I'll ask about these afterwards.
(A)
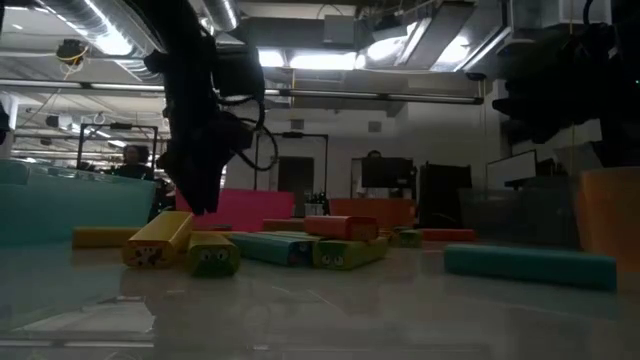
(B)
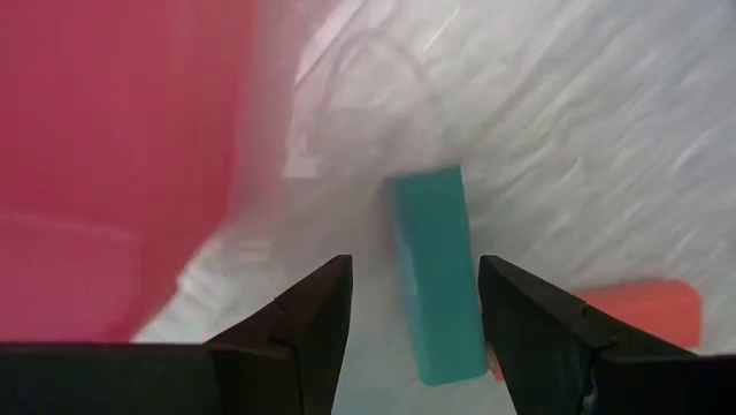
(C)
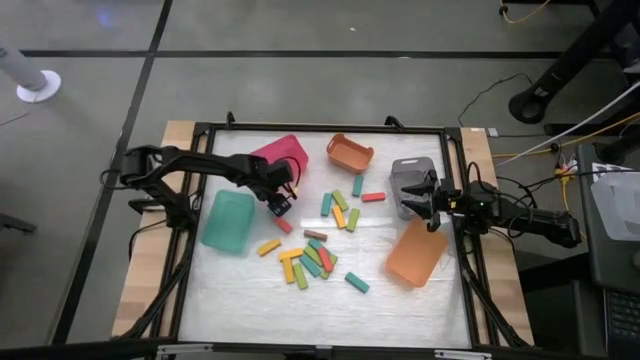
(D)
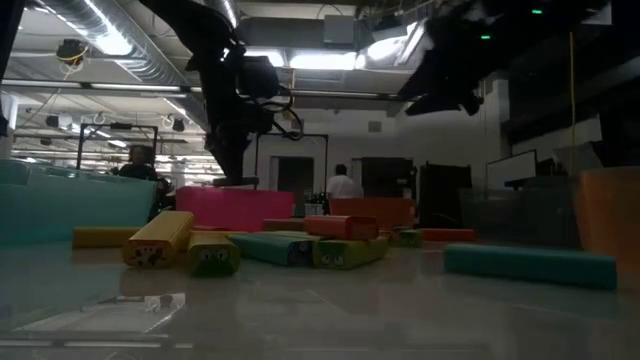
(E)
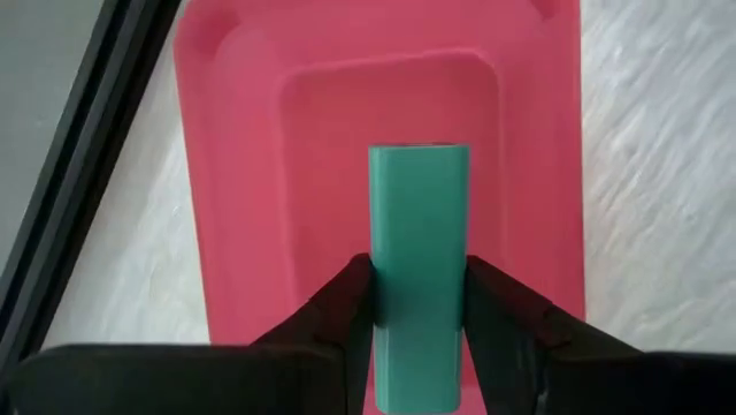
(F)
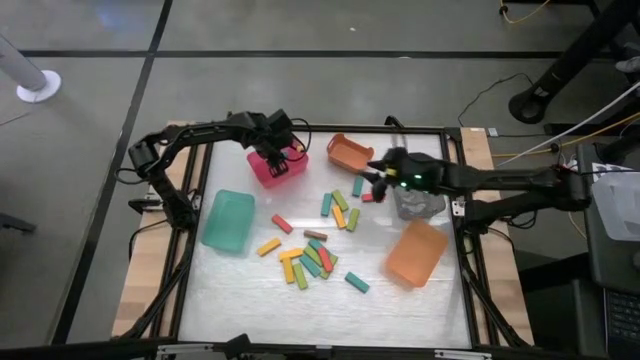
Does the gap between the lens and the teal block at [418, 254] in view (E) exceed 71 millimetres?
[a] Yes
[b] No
[a]
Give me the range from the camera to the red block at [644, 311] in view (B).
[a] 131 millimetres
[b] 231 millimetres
[a]
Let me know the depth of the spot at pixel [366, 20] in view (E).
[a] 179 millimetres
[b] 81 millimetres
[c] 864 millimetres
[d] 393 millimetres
[a]
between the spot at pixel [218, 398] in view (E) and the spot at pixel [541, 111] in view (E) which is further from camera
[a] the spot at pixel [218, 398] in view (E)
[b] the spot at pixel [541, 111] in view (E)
[b]
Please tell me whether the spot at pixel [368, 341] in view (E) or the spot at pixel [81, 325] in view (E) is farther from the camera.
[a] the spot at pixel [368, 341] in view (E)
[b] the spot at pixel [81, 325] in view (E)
[b]
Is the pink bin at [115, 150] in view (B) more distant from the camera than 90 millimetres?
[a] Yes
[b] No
[a]
